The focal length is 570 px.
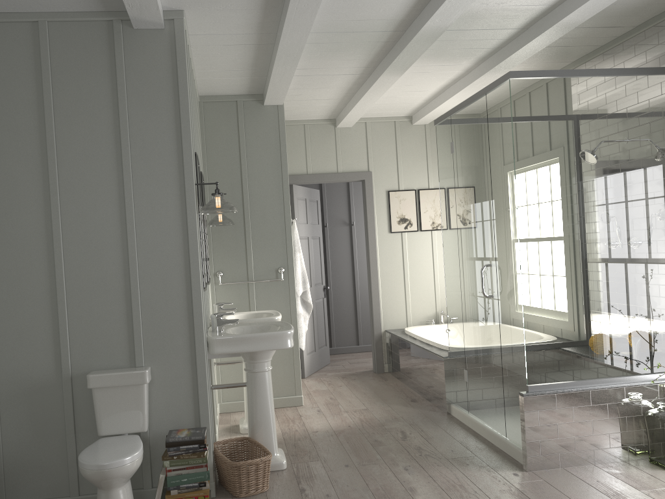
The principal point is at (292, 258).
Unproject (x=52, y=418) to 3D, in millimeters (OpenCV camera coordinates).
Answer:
(-1332, 890, 3190)

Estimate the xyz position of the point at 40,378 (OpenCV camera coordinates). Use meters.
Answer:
(-1.40, 0.66, 3.18)

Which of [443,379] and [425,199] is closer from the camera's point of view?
[443,379]

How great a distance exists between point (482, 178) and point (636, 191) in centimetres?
90

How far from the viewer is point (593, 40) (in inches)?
165

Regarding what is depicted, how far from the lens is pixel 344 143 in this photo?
621 cm

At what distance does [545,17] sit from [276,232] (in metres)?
2.61

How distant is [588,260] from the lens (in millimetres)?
3457

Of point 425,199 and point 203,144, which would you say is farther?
point 425,199

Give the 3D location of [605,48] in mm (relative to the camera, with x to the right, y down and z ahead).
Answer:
(2344, -1570, 4293)

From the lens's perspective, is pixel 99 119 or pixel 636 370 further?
pixel 636 370

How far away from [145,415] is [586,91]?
319 centimetres

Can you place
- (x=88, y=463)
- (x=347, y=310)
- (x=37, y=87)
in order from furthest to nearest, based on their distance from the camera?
(x=347, y=310) → (x=37, y=87) → (x=88, y=463)

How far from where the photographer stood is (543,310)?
3.42m

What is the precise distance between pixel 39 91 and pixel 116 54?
47 cm

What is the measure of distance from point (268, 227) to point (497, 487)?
280 cm

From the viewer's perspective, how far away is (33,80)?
3.17m

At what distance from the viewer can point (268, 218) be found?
5.09 metres

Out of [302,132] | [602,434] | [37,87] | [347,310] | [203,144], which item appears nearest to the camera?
[37,87]

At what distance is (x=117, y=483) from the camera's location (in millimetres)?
2792

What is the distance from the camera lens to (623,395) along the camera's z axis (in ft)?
11.3

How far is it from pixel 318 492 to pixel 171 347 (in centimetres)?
117

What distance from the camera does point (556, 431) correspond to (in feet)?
11.1
